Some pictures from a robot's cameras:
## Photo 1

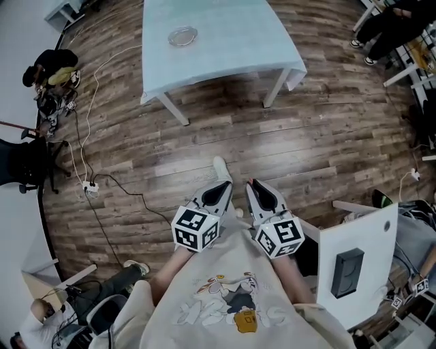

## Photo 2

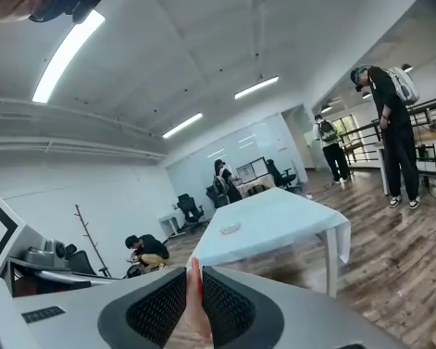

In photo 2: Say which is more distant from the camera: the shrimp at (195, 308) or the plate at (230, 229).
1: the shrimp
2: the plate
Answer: 2
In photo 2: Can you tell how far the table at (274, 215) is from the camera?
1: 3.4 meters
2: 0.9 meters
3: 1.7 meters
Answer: 2
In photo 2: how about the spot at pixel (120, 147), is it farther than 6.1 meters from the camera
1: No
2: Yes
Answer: 1
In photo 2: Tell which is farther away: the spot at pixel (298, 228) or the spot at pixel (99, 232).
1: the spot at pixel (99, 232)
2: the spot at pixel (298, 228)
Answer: 1
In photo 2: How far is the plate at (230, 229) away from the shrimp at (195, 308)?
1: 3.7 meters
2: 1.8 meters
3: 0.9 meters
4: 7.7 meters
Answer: 3
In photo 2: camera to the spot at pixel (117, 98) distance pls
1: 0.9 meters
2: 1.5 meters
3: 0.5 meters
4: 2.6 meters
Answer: 4
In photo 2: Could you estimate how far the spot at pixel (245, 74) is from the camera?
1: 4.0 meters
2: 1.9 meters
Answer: 1
